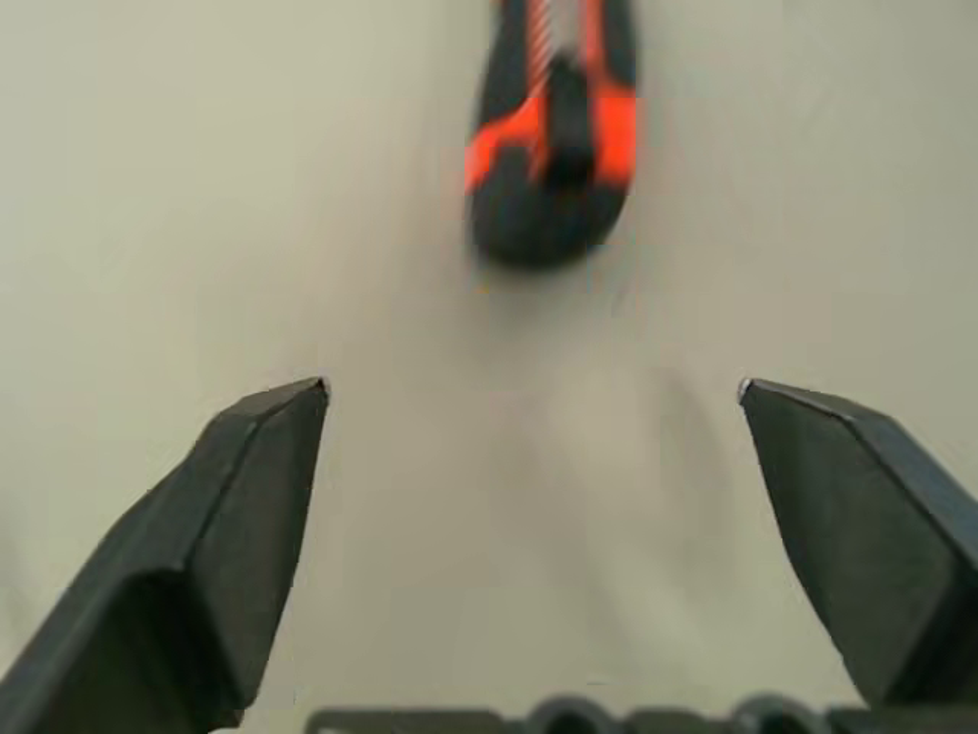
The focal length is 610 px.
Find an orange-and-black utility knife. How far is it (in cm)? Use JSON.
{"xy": [552, 152], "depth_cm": 12.2}
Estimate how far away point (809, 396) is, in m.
0.09
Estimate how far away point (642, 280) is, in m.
0.14
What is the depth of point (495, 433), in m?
0.13
